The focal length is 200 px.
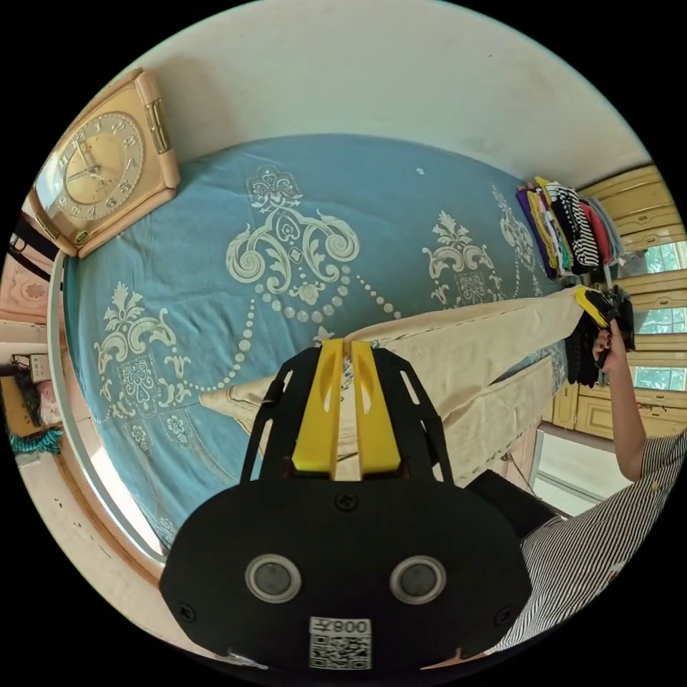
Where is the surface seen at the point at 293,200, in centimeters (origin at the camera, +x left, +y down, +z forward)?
(12.2, -34.9, 38.8)

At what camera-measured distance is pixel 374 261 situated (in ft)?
1.44

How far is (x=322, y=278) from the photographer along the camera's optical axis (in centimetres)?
41.4

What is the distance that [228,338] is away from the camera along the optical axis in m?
0.37

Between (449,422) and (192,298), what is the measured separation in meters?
0.69

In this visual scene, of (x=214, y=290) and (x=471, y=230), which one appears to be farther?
(x=471, y=230)

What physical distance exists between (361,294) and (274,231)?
244 millimetres

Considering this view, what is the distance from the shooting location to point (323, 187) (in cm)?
40.5

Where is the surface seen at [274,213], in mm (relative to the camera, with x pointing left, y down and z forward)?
(163, -309, 384)

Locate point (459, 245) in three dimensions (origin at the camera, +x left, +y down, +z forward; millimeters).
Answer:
(-346, -311, 501)

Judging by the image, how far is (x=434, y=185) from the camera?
0.48 meters

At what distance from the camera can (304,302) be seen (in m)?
0.41

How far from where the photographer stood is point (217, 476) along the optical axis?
0.36 m

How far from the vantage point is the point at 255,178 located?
364 millimetres

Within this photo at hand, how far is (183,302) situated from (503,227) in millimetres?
1081

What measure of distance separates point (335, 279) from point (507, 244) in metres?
0.72

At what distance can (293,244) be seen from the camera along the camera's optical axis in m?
0.40

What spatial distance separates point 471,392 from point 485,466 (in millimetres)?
307

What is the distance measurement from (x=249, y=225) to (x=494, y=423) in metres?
0.89

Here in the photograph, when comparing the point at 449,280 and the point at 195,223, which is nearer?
the point at 195,223
